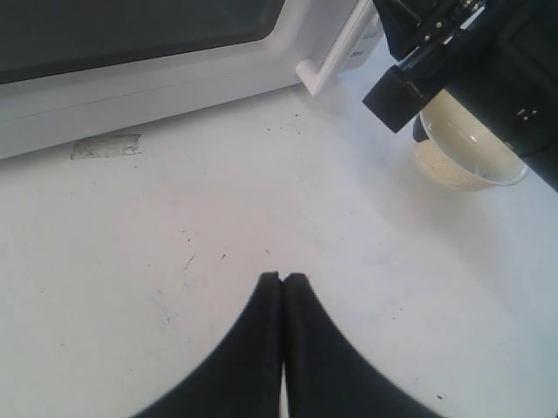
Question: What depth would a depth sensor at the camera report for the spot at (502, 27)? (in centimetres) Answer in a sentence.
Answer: The spot at (502, 27) sits 17.5 cm from the camera.

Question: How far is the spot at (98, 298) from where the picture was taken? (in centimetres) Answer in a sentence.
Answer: The estimated depth of the spot at (98, 298) from the camera is 28.2 cm.

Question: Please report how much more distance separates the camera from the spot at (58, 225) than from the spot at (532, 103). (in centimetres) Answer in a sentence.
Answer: Subtracting the depth of the spot at (532, 103) from that of the spot at (58, 225) gives 12.0 cm.

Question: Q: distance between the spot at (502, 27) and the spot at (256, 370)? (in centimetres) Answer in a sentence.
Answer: The distance separating the spot at (502, 27) and the spot at (256, 370) is roughly 17.0 cm.

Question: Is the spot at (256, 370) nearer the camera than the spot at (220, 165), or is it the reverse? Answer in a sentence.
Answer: From the camera's viewpoint, the closer of the spot at (256, 370) and the spot at (220, 165) is the spot at (256, 370).

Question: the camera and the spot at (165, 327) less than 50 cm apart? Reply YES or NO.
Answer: YES

